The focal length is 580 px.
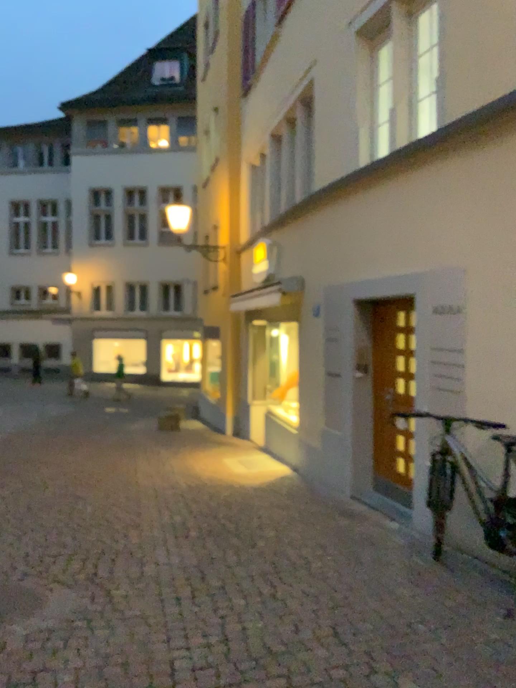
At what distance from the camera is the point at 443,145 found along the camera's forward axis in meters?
4.59

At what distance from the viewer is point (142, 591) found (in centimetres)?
362

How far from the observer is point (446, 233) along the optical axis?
453cm

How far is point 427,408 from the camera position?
4766 mm

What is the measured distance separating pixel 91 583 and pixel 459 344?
3121mm

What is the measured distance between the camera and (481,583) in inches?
145

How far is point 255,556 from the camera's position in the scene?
14.0 ft

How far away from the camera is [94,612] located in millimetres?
3277

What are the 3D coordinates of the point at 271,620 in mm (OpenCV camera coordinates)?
(81, 1583, 3213)

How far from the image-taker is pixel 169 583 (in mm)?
3756

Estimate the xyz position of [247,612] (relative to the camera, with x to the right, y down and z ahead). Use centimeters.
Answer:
(-6, 159, 332)

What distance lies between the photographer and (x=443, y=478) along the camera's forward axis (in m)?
4.09

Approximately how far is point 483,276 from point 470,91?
4.56 feet

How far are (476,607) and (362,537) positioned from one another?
1.39 m

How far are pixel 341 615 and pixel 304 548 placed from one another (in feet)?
3.83

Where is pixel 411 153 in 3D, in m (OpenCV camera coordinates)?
(1.33, -1.58, 4.97)
